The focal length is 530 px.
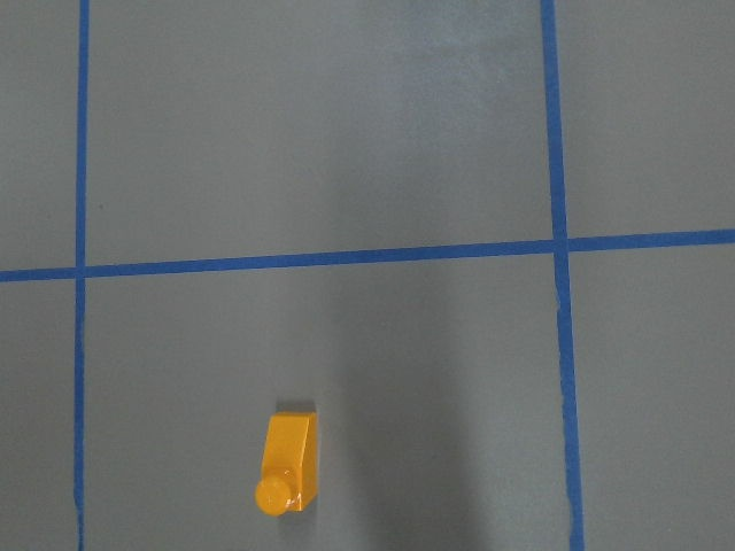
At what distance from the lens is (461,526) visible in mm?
390

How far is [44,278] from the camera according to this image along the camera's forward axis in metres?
0.472

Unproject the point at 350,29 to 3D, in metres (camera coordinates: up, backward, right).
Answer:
(0.198, -0.429, -0.015)

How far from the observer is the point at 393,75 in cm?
42.0

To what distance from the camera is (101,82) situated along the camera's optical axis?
47.2cm

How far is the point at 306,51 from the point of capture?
0.435 m

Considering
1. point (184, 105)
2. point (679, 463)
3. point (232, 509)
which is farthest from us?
point (184, 105)

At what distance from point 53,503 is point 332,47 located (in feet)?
1.492

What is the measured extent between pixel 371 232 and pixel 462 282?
0.264ft

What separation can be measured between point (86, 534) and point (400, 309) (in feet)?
1.087

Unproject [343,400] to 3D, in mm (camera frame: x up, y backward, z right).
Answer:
(-98, -413, -19)

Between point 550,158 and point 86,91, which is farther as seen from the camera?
point 86,91

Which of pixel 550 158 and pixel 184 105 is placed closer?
pixel 550 158

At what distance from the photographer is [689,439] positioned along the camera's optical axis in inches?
14.33

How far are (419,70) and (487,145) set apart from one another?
0.081m

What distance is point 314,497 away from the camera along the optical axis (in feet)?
1.355

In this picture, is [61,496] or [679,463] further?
[61,496]

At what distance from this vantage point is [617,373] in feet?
1.232

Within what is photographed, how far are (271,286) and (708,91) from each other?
352 mm

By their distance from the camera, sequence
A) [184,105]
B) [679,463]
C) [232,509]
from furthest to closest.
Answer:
[184,105] > [232,509] > [679,463]

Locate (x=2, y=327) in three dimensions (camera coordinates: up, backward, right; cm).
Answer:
(-4.9, -47.8, -33.0)

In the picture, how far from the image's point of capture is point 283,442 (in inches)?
15.39

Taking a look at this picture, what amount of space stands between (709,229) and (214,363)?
15.14 inches
